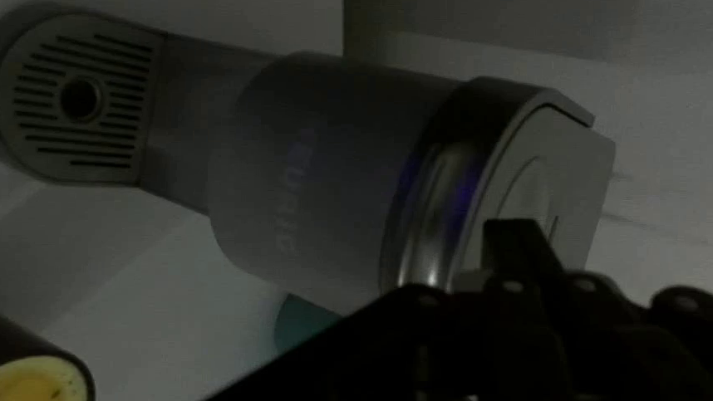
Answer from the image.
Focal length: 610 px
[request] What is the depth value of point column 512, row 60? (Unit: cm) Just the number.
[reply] 72.6
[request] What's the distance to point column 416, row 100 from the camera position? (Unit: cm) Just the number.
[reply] 23.7
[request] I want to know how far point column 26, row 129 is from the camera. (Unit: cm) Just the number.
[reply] 37.6
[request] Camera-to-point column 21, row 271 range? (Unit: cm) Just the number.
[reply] 42.0
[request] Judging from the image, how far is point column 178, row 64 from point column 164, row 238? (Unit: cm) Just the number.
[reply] 14.8
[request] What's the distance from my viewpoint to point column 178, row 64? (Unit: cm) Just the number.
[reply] 44.1
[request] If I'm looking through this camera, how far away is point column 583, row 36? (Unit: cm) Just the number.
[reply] 66.7
